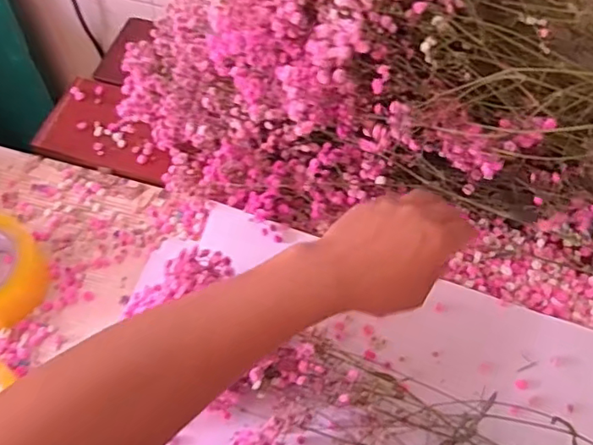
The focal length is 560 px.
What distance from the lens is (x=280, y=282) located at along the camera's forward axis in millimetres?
352

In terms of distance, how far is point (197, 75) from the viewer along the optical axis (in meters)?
0.643

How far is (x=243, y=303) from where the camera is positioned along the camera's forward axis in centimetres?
33.4

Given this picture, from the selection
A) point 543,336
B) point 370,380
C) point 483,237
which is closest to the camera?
point 370,380

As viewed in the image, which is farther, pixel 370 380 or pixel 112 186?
pixel 112 186

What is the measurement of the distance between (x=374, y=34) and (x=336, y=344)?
295mm

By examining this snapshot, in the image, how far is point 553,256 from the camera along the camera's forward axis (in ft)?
1.983

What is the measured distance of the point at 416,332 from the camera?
1.825 ft

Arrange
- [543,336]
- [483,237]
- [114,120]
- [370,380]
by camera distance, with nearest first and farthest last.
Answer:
[370,380] < [543,336] < [483,237] < [114,120]

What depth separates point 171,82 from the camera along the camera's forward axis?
0.663 meters

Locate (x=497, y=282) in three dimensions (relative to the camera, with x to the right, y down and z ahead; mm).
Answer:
(210, 63, 590)

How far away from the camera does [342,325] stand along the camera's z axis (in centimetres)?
55.8

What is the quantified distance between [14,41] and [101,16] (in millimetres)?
200

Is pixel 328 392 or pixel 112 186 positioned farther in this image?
pixel 112 186

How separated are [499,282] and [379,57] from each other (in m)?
0.260

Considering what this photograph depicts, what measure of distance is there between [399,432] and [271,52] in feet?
1.279

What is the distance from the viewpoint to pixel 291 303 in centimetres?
35.4

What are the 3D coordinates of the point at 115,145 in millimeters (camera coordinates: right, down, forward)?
(-223, -95, 695)

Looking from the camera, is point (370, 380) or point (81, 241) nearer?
point (370, 380)

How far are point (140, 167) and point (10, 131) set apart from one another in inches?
22.35

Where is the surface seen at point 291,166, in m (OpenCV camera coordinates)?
(-0.006, -0.060, 0.612)

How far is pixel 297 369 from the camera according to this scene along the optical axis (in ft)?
1.598

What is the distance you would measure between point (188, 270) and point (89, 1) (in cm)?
56.2
